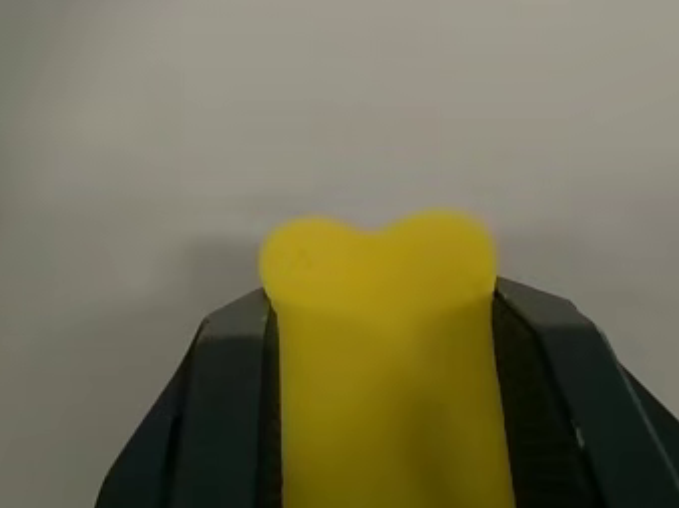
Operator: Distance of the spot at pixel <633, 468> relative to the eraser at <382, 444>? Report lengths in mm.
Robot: 27 mm
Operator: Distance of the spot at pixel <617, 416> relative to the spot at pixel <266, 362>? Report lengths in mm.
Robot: 33 mm
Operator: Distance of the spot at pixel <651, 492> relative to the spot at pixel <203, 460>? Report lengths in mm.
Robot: 36 mm
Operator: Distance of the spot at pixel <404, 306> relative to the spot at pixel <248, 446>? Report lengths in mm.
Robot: 33 mm
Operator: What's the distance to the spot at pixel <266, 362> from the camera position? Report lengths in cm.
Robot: 8 cm
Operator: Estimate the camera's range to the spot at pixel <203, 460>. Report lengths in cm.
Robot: 7 cm
